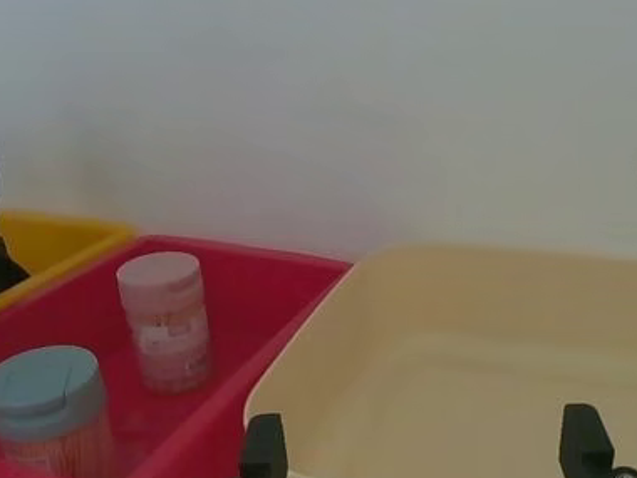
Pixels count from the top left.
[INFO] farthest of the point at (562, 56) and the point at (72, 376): the point at (562, 56)
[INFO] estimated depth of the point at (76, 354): 32.1 cm
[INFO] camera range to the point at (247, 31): 45.5 cm
